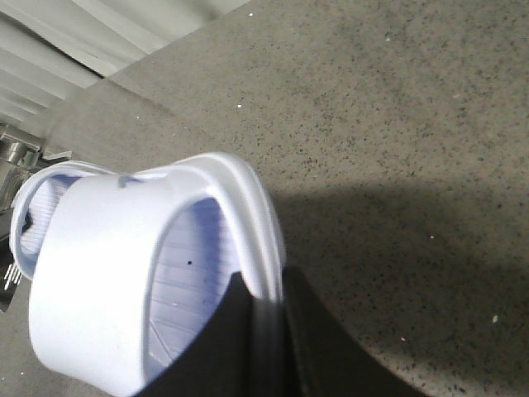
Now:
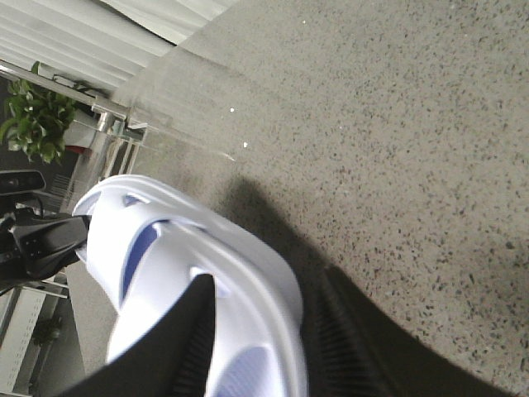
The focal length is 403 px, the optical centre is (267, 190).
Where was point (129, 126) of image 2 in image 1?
[43, 156]
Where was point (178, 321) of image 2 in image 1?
on the gripper
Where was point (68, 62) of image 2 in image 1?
out of view
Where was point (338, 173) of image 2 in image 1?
[301, 162]
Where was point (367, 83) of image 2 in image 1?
[320, 93]
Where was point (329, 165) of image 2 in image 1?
[292, 157]
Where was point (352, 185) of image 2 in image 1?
[315, 169]
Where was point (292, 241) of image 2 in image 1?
hidden
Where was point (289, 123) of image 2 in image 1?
[249, 131]
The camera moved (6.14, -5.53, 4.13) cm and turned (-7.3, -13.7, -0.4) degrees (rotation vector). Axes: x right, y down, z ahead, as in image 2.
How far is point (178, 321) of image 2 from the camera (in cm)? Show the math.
In image 1: it moves with the camera, so can't triangulate
Depth ≈ 8.7 cm
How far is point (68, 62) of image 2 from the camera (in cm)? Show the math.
In image 1: out of view, so can't triangulate
Depth ≈ 137.5 cm
